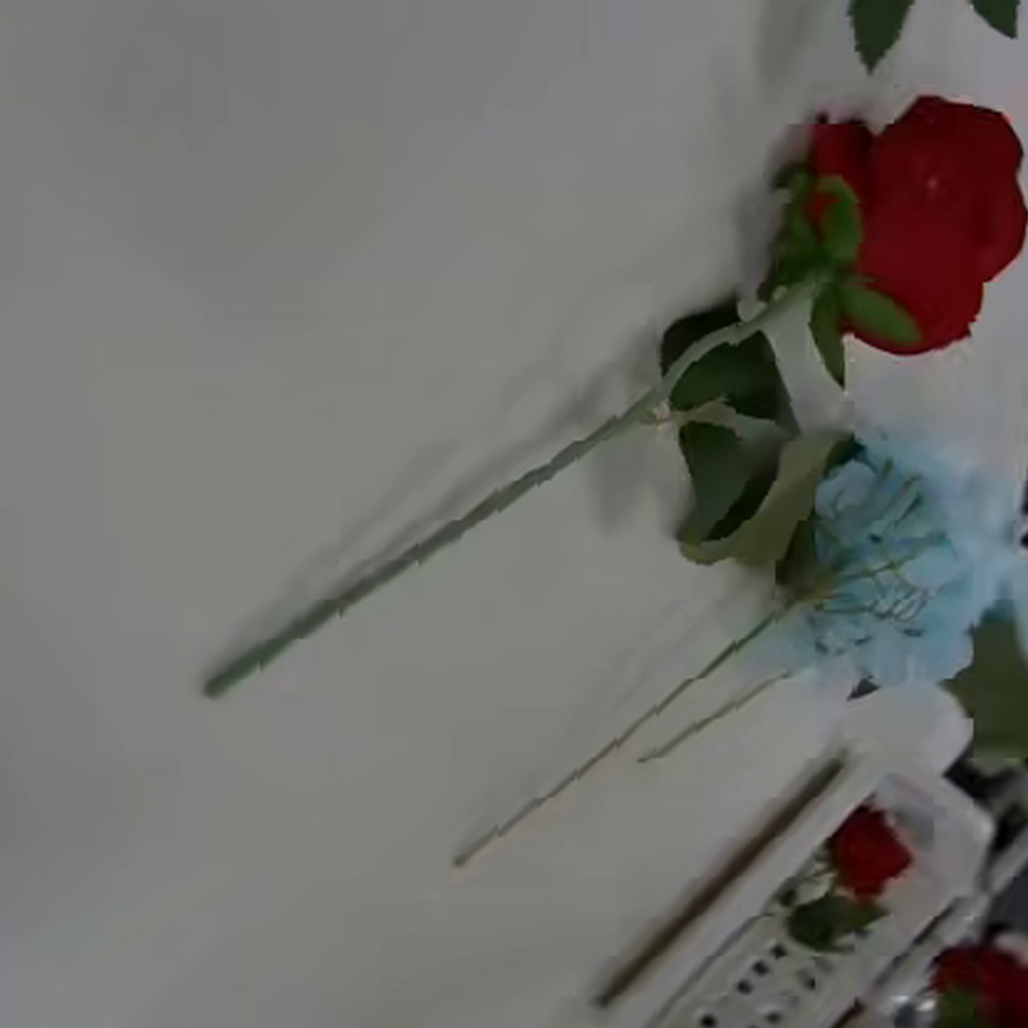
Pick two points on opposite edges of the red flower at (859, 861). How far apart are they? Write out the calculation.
Actual span ≈ 7.1 cm
Opposite edges: (839, 881), (894, 827)
Span in pixels = √((894 - 839)² + (881 - 827)²) = 77 px
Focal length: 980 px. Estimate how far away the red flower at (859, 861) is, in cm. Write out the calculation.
Depth = focal length · actual span / span in pixels = 980 · 7.1 / 77 = 90.4 cm
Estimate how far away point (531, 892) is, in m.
0.578
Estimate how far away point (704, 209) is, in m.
0.319
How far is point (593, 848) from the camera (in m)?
0.594
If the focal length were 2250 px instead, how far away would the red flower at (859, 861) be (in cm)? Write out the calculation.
Depth = focal length · actual span / span in pixels = 2250 · 7.1 / 77 = 207.5 cm
